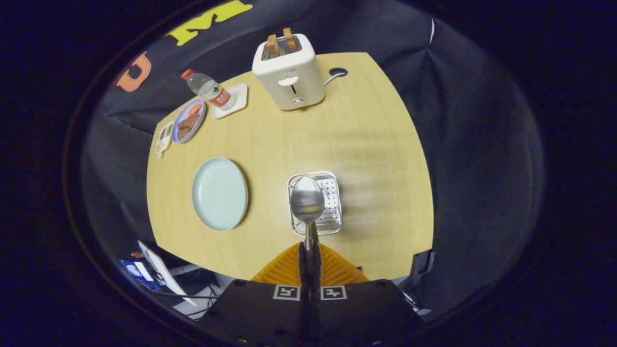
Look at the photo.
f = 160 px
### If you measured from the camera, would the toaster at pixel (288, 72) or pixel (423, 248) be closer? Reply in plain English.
That would be the toaster at pixel (288, 72).

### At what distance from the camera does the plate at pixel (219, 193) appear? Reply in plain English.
It's roughly 35.8 cm from the lens.

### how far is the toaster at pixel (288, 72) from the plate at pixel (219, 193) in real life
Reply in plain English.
Close to 36.6 cm.

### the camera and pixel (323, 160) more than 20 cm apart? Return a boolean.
true

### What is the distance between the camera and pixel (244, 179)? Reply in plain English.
34.1 cm or so.

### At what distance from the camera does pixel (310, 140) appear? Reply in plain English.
Roughly 35.1 cm.

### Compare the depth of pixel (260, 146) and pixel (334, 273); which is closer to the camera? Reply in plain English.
Going with pixel (334, 273).

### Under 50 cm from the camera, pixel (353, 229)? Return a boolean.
true

